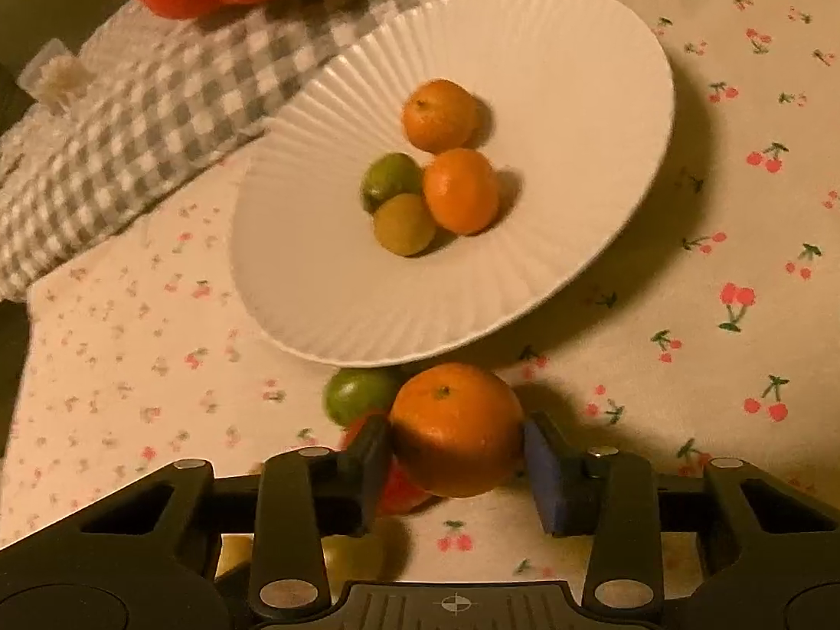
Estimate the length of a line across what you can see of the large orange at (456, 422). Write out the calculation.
Real size ≈ 3.4 cm
Edge pixels: (456, 363), (456, 497)
Size in the image = 497 − 363 = 134 px
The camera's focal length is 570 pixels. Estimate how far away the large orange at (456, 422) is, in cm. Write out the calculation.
Depth = focal length × real size / size in the image = 570 × 3.4 / 134 = 14.5 cm
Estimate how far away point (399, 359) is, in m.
0.180
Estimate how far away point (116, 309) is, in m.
0.366
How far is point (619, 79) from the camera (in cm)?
21.2
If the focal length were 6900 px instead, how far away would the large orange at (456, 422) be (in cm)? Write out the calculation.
Depth = focal length × real size / size in the image = 6900 × 3.4 / 134 = 175.1 cm
